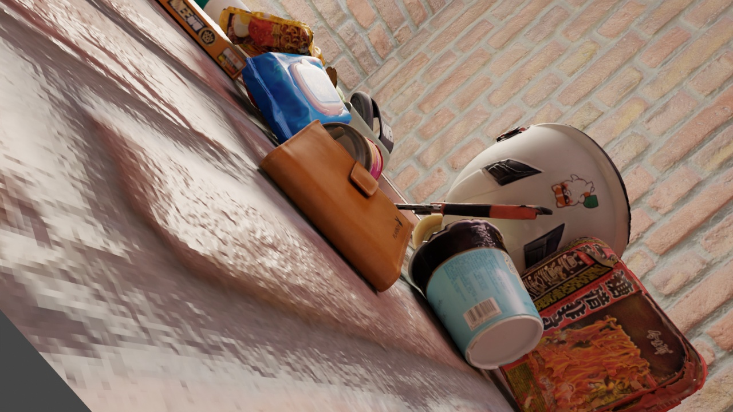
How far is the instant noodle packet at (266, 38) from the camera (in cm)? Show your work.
Edges: (223, 31), (319, 48)
Physical span ≈ 11.7 cm
Span in the image = √((319 − 223)² + (48 − 31)²) = 97 px
Focal length ≈ 530 px
Distance from the camera = focal length × physical span ÷ span in the image = 530 × 11.7 ÷ 97 = 63.9 cm
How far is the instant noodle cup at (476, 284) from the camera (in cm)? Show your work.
Edges: (440, 229), (518, 359)
Physical span ≈ 15.1 cm
Span in the image = √((518 − 440)² + (359 − 229)²) = 152 px
Distance from the camera = focal length × physical span ÷ span in the image = 530 × 15.1 ÷ 152 = 52.7 cm
